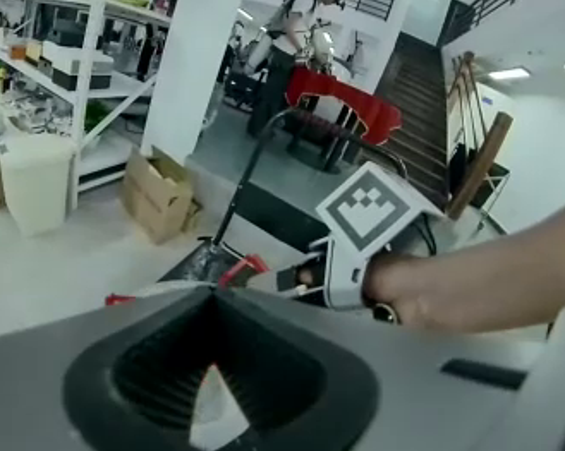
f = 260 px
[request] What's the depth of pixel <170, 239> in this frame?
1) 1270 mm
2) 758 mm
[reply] 1
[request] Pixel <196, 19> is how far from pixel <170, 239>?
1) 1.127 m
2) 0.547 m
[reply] 1
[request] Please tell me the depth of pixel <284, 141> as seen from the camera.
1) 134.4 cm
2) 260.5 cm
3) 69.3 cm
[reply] 2
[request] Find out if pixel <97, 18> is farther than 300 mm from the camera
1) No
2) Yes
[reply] 2
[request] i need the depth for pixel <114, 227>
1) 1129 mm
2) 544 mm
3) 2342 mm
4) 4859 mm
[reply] 1
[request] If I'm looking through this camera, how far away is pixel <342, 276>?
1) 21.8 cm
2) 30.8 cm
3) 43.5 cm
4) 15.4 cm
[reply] 1
